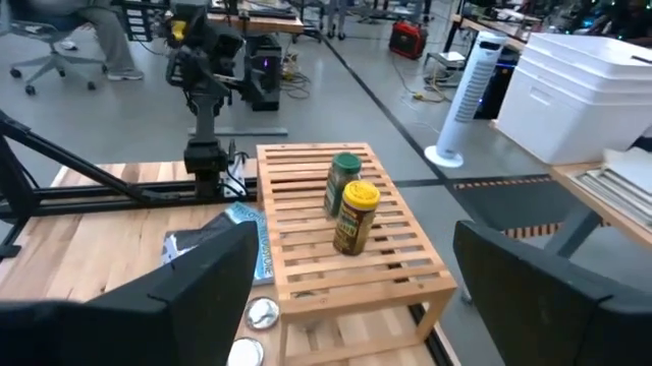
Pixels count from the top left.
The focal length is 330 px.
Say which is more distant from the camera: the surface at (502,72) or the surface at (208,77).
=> The surface at (502,72).
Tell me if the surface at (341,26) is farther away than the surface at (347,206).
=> Yes.
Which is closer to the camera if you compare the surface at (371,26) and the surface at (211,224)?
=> The surface at (211,224).
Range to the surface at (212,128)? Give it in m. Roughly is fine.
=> 0.71 metres.
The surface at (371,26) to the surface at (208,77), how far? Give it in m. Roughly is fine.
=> 5.75 metres.
